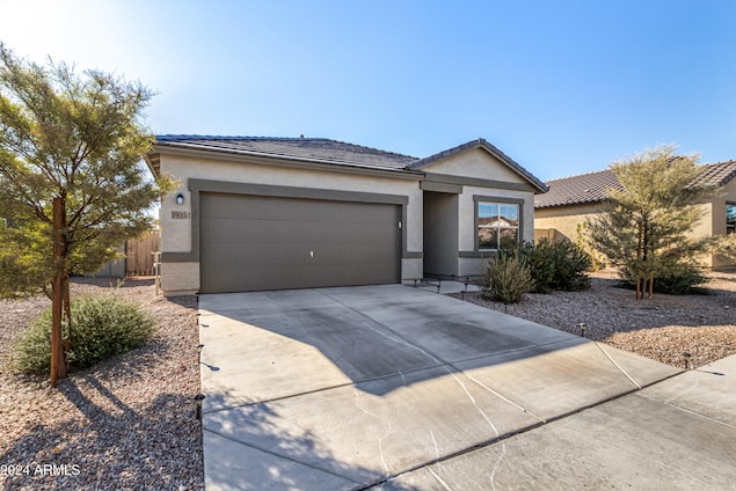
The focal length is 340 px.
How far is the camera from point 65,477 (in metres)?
2.13

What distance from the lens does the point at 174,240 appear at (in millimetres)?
7900

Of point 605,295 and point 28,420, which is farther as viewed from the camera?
point 605,295

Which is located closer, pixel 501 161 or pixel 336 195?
pixel 336 195

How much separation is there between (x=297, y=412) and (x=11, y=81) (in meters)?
4.01

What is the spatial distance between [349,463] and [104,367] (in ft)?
10.8

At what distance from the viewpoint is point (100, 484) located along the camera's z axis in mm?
2060

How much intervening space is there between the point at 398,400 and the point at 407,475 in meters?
1.02

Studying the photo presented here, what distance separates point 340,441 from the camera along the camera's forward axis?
2.57 metres

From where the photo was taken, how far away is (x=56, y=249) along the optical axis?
3.48m

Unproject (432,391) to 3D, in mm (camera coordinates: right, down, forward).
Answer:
(660, 1493, 3442)

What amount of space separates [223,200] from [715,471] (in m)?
9.00

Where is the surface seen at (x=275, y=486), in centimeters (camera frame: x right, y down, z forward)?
(-58, 150, 210)

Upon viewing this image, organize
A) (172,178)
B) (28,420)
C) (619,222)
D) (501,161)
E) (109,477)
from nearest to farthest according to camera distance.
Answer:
1. (109,477)
2. (28,420)
3. (172,178)
4. (619,222)
5. (501,161)

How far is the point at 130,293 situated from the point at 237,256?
10.5ft

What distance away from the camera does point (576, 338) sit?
17.7 ft

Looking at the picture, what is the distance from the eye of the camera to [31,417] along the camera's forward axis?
113 inches

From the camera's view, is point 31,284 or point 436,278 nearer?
point 31,284

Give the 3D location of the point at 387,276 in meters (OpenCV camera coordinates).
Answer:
(0.60, 0.93, 10.29)

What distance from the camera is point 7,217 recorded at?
11.0 feet

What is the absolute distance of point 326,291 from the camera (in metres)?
8.93

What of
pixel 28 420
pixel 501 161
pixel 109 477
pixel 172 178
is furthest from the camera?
pixel 501 161

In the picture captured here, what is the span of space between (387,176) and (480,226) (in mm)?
3825
